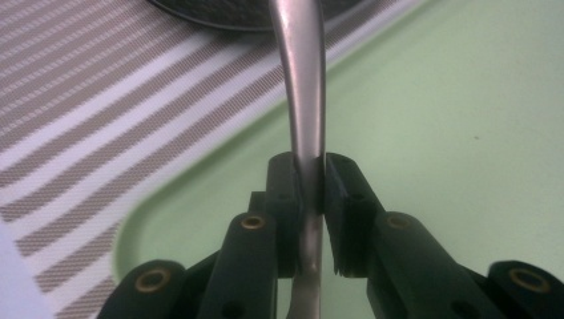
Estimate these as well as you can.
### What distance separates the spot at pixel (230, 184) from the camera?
17.1 cm.

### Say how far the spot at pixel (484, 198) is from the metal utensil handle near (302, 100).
14.7 cm.

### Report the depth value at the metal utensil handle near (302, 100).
9.5 cm.

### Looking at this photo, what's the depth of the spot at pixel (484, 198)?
17.4 cm.

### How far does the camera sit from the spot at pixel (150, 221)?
16.2 cm.

